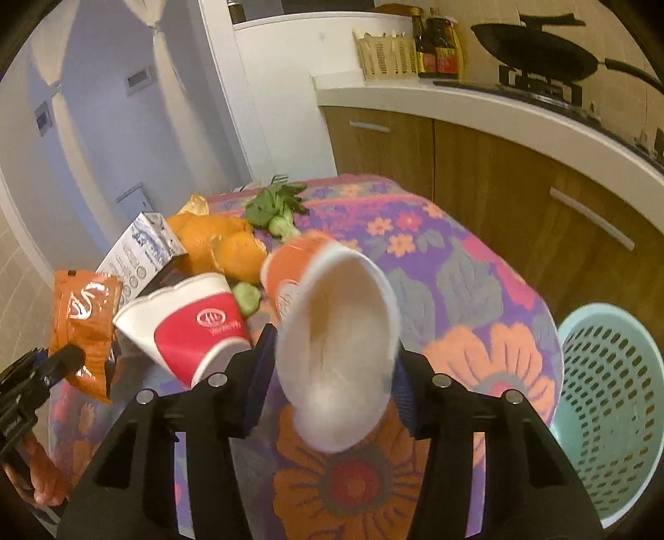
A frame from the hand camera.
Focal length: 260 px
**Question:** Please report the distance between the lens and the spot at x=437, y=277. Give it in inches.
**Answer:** 7.4 inches.

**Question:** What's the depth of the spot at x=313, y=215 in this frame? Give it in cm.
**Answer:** 28.8 centimetres.

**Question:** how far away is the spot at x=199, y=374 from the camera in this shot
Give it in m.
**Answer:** 0.120 metres.

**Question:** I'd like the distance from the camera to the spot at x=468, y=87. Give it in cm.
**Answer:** 32.4 centimetres.

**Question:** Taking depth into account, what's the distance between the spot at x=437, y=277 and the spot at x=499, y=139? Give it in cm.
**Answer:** 25.8 centimetres.

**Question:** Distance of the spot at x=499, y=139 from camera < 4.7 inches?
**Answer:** No.

